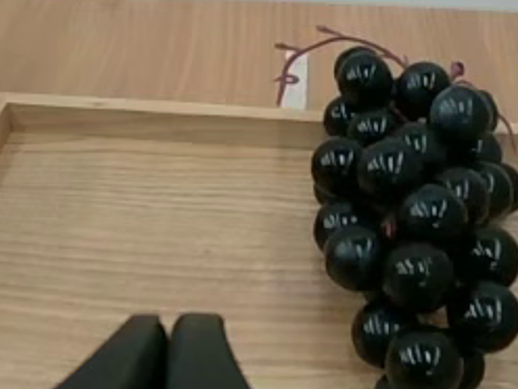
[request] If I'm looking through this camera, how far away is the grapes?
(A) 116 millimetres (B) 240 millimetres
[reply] B
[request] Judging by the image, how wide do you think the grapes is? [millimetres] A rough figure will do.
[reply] 21 millimetres
